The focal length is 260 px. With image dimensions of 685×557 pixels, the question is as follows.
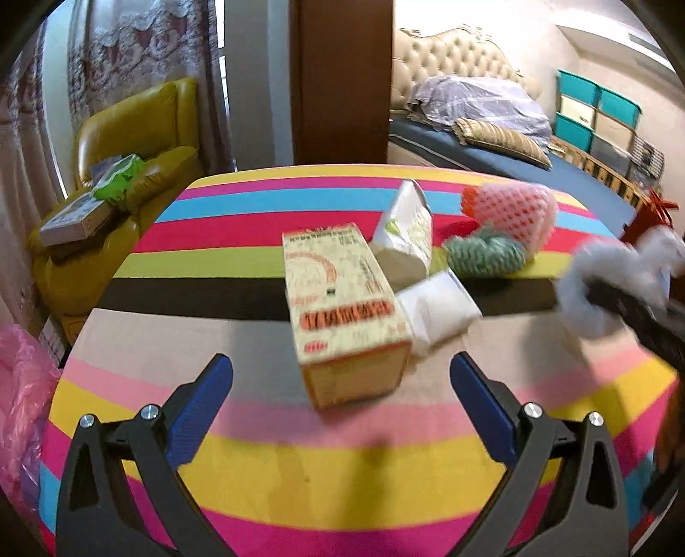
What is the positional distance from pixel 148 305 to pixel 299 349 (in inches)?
6.78

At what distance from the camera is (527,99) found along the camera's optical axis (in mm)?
1264

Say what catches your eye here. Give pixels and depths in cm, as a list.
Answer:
- yellow carton [343, 309]: 11.6 cm

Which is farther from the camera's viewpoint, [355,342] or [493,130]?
[493,130]

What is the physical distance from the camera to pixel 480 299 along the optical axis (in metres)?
0.189

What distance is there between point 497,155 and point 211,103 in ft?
5.245

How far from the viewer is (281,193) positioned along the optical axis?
32.4 centimetres

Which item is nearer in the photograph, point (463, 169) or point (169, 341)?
point (169, 341)

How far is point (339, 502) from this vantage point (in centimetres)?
9.5

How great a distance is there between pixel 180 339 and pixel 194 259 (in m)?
0.095

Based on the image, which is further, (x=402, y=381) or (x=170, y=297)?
(x=170, y=297)

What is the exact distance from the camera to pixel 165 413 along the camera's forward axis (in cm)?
6.3

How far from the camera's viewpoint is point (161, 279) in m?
0.207

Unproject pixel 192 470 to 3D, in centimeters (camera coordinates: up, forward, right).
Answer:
(-10.3, 9.9, -8.2)

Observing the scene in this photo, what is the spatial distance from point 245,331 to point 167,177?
33.18 inches

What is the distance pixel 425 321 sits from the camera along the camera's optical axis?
14.0cm

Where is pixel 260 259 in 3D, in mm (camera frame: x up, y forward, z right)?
(20, 225, -73)

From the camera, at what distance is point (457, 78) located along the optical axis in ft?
3.916
